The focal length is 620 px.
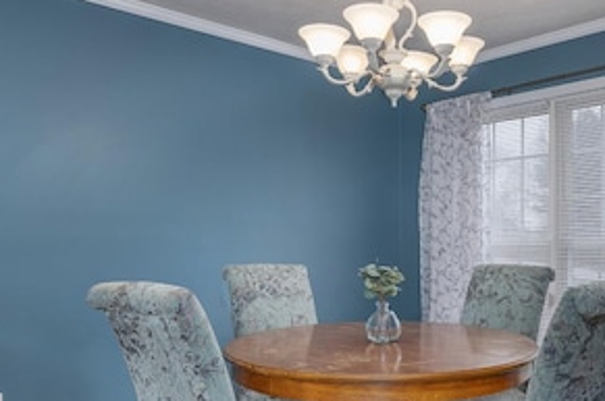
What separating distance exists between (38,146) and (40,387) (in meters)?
1.23

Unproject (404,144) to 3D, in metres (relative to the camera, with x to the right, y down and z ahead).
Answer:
(0.82, -0.43, 4.88)

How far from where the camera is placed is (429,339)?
2.44 meters

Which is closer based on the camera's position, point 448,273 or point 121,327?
point 121,327

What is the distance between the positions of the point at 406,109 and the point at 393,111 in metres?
0.11

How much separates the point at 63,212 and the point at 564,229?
2950 millimetres

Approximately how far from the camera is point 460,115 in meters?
4.34

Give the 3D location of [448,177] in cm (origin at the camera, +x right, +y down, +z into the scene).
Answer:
(105, -15, 437)

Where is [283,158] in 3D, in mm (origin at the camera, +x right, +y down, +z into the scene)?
(-108, -264, 4290)

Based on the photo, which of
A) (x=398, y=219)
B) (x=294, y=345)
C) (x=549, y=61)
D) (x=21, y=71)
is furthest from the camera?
(x=398, y=219)

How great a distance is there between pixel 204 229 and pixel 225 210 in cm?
19

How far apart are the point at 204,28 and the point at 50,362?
83.9 inches

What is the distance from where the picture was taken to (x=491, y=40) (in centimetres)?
415

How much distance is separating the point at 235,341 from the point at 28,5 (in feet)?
6.87

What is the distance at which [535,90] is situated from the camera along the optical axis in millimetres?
4040

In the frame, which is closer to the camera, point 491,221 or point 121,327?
point 121,327

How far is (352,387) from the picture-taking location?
5.98ft

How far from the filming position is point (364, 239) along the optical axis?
15.2 ft

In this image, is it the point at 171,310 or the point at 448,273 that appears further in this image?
the point at 448,273

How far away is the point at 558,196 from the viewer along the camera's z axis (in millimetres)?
3880

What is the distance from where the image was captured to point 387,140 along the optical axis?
4875 mm

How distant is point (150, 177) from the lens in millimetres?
3720

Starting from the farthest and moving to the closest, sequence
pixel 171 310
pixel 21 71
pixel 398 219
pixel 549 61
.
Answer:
pixel 398 219 > pixel 549 61 > pixel 21 71 > pixel 171 310
